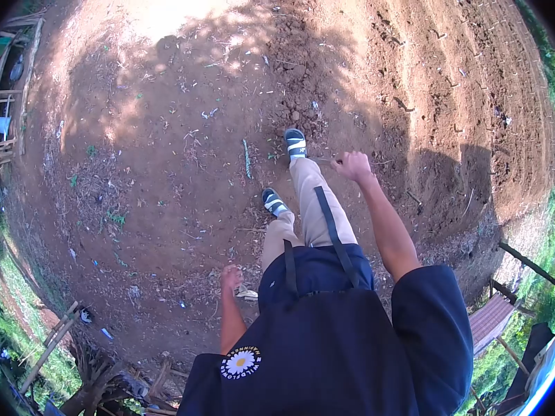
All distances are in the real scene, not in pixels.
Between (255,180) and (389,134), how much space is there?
38.33 inches

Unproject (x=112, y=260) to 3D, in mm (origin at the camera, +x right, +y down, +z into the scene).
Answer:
(-1500, 480, 1470)

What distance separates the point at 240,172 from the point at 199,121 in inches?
17.03

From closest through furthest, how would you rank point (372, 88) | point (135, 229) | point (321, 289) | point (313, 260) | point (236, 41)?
point (321, 289)
point (313, 260)
point (236, 41)
point (372, 88)
point (135, 229)

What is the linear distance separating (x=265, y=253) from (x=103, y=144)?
1.479m

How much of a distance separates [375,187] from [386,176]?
0.988 m

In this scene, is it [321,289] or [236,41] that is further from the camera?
[236,41]

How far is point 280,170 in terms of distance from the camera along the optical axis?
1.332 m

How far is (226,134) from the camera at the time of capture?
4.151 feet

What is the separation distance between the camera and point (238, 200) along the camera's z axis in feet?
4.629

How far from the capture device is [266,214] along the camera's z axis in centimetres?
145.9

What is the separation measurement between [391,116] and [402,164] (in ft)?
1.118

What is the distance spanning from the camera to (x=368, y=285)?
0.479 meters

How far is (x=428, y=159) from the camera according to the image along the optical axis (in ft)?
4.386

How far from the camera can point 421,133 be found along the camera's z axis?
51.40 inches

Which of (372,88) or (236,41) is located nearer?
(236,41)

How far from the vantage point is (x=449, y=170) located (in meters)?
1.259

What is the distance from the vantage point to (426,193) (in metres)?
1.361

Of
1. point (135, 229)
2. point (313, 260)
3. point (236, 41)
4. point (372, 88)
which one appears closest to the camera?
point (313, 260)

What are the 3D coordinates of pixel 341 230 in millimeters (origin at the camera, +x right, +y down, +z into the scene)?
(181, 64, 579)

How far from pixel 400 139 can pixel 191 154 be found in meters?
1.396

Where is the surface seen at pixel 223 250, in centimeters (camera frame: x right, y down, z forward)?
(-39.8, 31.3, 152.7)

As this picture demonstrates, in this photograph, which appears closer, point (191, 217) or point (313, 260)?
point (313, 260)
